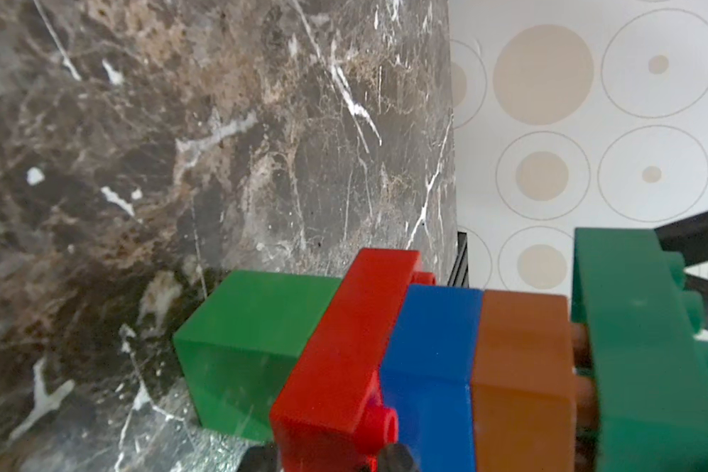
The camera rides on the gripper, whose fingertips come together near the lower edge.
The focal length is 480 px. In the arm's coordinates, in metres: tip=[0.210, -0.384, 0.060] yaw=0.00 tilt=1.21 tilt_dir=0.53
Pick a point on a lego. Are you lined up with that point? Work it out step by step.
Lego: pixel (241, 339)
Where the gripper would land if it went straight down: (323, 469)
Gap right in the picture ≈ 0.017 m (as if seen from straight overhead; perspective puts the point's pixel left of the landing spot)
Gap up in the picture ≈ 0.017 m
Picture right, in the arm's axes = (cos(yaw), sin(yaw)) = (cos(0.00), sin(0.00)) = (1.000, 0.000)
Picture up, in the arm's axes = (-sin(yaw), cos(yaw)) = (0.000, 1.000)
Move = gap right × picture right + gap up × picture up = 0.017 × (1.000, 0.000) + 0.017 × (0.000, 1.000) = (0.017, 0.017) m
Target = tip + move = (0.210, -0.384) + (0.017, 0.017) = (0.227, -0.367) m
Distance to move = √(0.017² + 0.017²) = 0.024 m
Lined up (within 0.02 m)? 0.024 ≥ 0.02, so no
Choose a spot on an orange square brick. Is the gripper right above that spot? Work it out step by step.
Orange square brick: pixel (525, 390)
Where the gripper would land if it went straight down: (323, 469)
Gap right in the picture ≈ 0.013 m
Gap up in the picture ≈ 0.015 m
Picture right, in the arm's axes = (cos(yaw), sin(yaw)) = (cos(0.00), sin(0.00)) = (1.000, 0.000)
Picture up, in the arm's axes = (-sin(yaw), cos(yaw)) = (0.000, 1.000)
Move = gap right × picture right + gap up × picture up = 0.013 × (1.000, 0.000) + 0.015 × (0.000, 1.000) = (0.013, 0.015) m
Target = tip + move = (0.210, -0.384) + (0.013, 0.015) = (0.223, -0.369) m
Distance to move = √(0.013² + 0.015²) = 0.01985 m
Lined up (within 0.02 m)? 0.01985 < 0.02, so yes
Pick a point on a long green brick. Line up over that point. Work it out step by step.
Long green brick: pixel (672, 437)
Where the gripper would land if it went straight down: (323, 469)
Gap right in the picture ≈ 0.011 m
Gap up in the picture ≈ 0.011 m
Picture right, in the arm's axes = (cos(yaw), sin(yaw)) = (cos(0.00), sin(0.00)) = (1.000, 0.000)
Picture up, in the arm's axes = (-sin(yaw), cos(yaw)) = (0.000, 1.000)
Move = gap right × picture right + gap up × picture up = 0.011 × (1.000, 0.000) + 0.011 × (0.000, 1.000) = (0.011, 0.011) m
Target = tip + move = (0.210, -0.384) + (0.011, 0.011) = (0.221, -0.373) m
Distance to move = √(0.011² + 0.011²) = 0.016 m
Lined up to begin with (within 0.02 m)? 0.016 < 0.02, so yes
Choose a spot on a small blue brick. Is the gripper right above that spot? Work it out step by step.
Small blue brick: pixel (426, 363)
Where the gripper would land if it went straight down: (323, 469)
Gap right in the picture ≈ 0.015 m
Gap up in the picture ≈ 0.017 m
Picture right, in the arm's axes = (cos(yaw), sin(yaw)) = (cos(0.00), sin(0.00)) = (1.000, 0.000)
Picture up, in the arm's axes = (-sin(yaw), cos(yaw)) = (0.000, 1.000)
Move = gap right × picture right + gap up × picture up = 0.015 × (1.000, 0.000) + 0.017 × (0.000, 1.000) = (0.015, 0.017) m
Target = tip + move = (0.210, -0.384) + (0.015, 0.017) = (0.225, -0.367) m
Distance to move = √(0.015² + 0.017²) = 0.023 m
Lined up (within 0.02 m)? 0.023 ≥ 0.02, so no
